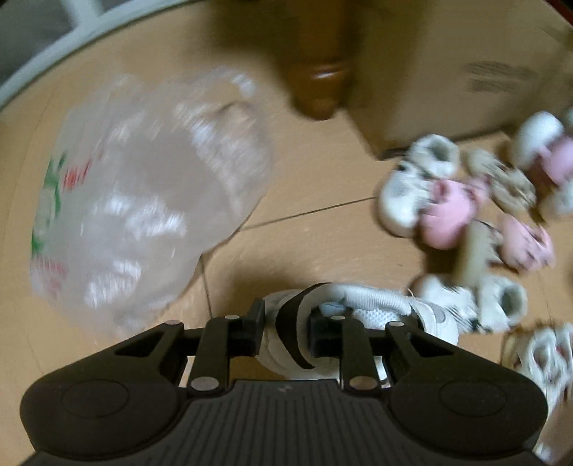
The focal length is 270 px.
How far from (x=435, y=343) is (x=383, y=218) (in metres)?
0.262

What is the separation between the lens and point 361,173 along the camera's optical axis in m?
0.357

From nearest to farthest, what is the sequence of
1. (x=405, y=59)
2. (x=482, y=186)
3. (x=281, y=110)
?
1. (x=405, y=59)
2. (x=482, y=186)
3. (x=281, y=110)

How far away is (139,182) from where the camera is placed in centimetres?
23.3

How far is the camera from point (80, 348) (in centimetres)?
26.5

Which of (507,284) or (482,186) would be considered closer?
(507,284)

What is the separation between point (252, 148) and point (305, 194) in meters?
0.089

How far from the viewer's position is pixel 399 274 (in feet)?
0.994

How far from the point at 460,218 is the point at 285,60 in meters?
0.438

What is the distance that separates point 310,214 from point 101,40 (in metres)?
1.056

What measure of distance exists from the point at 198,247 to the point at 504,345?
1.362ft

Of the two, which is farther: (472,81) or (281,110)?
(281,110)

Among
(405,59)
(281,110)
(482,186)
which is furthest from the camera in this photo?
(281,110)

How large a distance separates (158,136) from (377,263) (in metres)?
0.287

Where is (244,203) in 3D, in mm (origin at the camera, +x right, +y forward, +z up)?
(-48, 308, 34)

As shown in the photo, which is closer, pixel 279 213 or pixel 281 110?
pixel 279 213

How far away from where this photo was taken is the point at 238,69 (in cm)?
45.9

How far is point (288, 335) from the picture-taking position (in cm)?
12.1

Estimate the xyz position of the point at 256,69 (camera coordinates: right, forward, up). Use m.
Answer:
(-0.058, 0.457, 0.321)

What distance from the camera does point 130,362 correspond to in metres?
0.062

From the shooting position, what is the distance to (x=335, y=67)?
29.5 cm

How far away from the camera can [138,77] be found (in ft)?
1.584

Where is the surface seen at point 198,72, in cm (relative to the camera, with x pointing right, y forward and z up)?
(-18.1, 46.6, 33.4)
